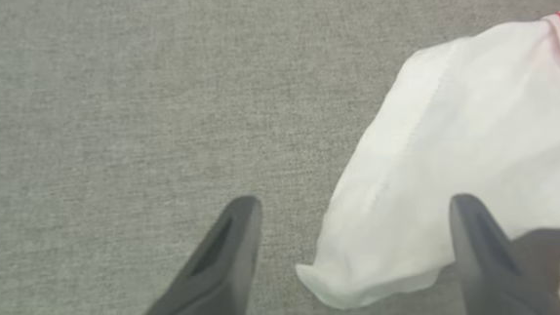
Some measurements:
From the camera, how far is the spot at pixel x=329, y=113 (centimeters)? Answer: 18.6
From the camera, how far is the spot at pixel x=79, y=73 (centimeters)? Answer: 21.0
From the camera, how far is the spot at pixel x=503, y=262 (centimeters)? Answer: 7.8
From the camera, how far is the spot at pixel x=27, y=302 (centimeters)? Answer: 15.8
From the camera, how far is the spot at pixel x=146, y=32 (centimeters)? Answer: 22.1
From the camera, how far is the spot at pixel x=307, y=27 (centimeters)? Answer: 21.5
